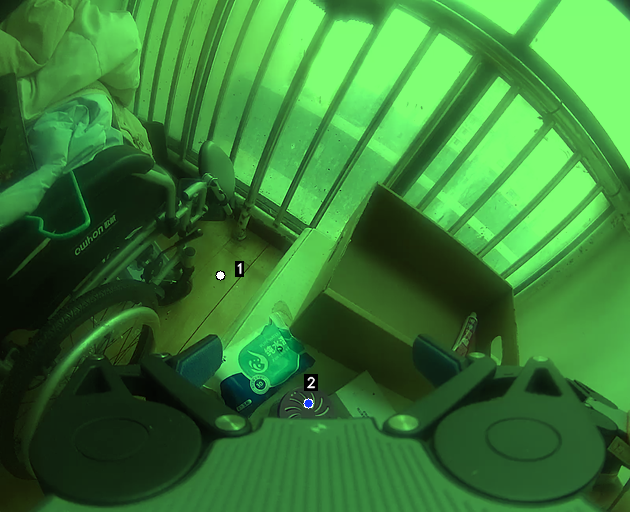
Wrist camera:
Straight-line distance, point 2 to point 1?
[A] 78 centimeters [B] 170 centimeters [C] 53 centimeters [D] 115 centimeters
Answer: [A]
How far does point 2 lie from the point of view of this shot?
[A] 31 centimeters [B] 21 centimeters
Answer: [A]
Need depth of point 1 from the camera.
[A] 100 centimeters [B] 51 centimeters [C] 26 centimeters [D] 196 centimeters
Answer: [A]
